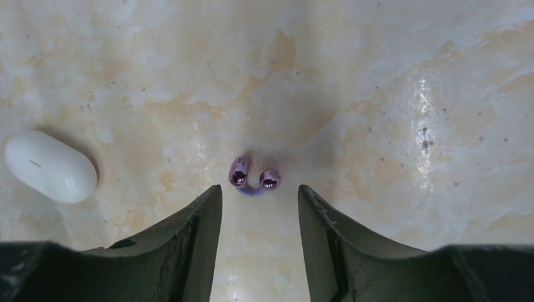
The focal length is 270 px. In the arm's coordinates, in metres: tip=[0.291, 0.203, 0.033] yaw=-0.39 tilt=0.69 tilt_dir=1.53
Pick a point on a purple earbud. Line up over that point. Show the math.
Purple earbud: at (271, 180)
Spot straight below the gripper: (263, 185)
Offset right in the image ≈ 0.004 m
Offset up in the image ≈ 0.003 m
Image right, in the arm's axes = (cos(yaw), sin(yaw)) = (cos(-0.39), sin(-0.39)) = (0.925, -0.380)
Image up, in the arm's axes = (-sin(yaw), cos(yaw)) = (0.380, 0.925)
Move = offset right × image right + offset up × image up = 0.004 × (0.925, -0.380) + 0.003 × (0.380, 0.925) = (0.005, 0.001) m
New position = tip + move = (0.291, 0.203) + (0.005, 0.001) = (0.296, 0.204) m
Length of the move = √(0.005² + 0.001²) = 0.005 m
Already lined up (within 0.02 m)? 0.005 < 0.02, so yes
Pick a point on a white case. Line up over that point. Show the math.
White case: at (51, 167)
Spot straight below the gripper: (263, 185)
Offset right in the image ≈ -0.144 m
Offset up in the image ≈ 0.003 m
Image right, in the arm's axes = (cos(yaw), sin(yaw)) = (cos(-0.39), sin(-0.39)) = (0.925, -0.380)
Image up, in the arm's axes = (-sin(yaw), cos(yaw)) = (0.380, 0.925)
Move = offset right × image right + offset up × image up = -0.144 × (0.925, -0.380) + 0.003 × (0.380, 0.925) = (-0.132, 0.057) m
New position = tip + move = (0.291, 0.203) + (-0.132, 0.057) = (0.159, 0.260) m
Length of the move = √((-0.132)² + 0.057²) = 0.144 m
Already lined up (within 0.02 m)? 0.144 ≥ 0.02, so no
